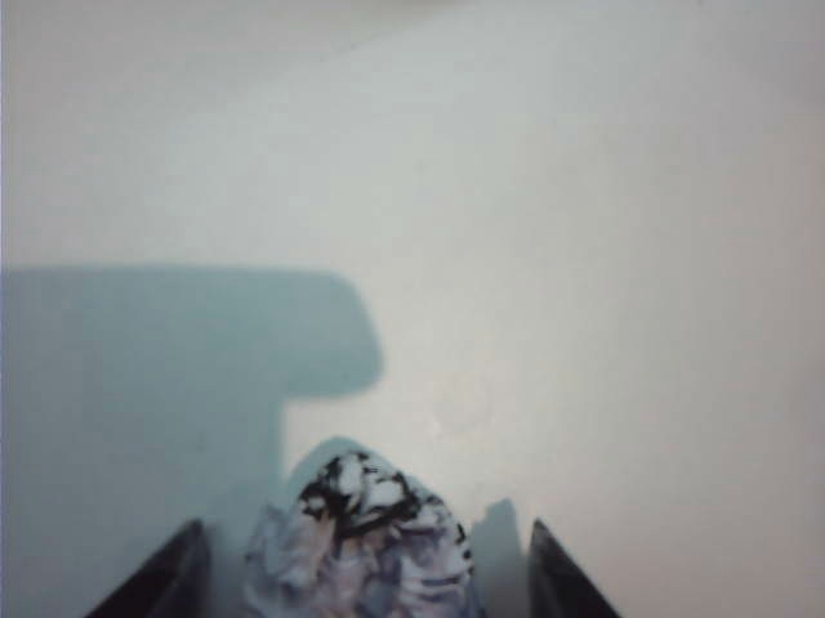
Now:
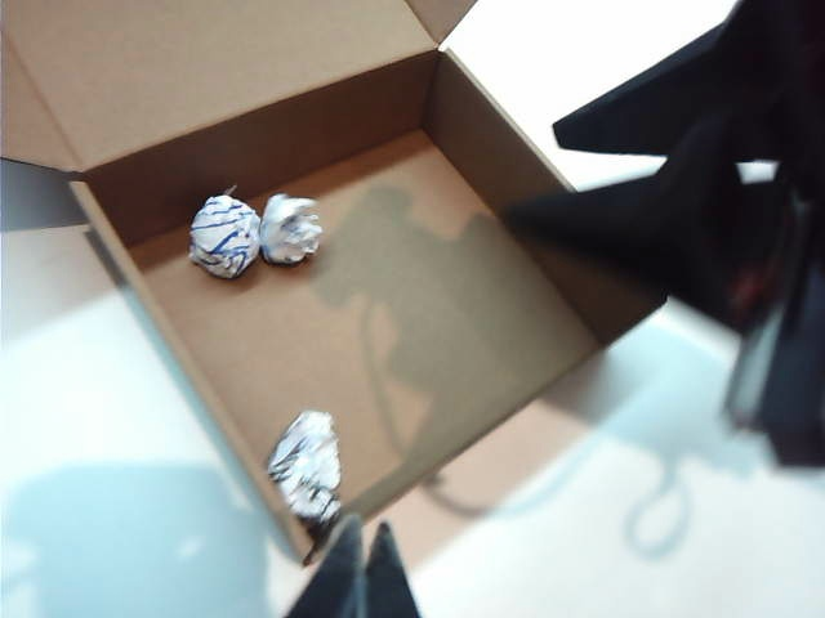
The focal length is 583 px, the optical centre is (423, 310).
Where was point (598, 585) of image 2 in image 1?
out of view
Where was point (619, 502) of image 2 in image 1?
out of view
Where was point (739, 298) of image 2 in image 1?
moved
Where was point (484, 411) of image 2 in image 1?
out of view
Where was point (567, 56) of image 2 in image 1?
out of view
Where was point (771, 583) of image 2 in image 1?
out of view
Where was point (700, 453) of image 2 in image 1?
out of view
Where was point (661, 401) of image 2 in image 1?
out of view
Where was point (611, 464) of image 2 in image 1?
out of view
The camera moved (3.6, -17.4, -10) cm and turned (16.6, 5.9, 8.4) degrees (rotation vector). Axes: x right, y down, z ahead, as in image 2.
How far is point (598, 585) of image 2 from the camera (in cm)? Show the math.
Same point in image 1: out of view, so can't triangulate
Depth ≈ 28.2 cm
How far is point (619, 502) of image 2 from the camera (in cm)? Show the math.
Same point in image 1: out of view, so can't triangulate
Depth ≈ 30.1 cm
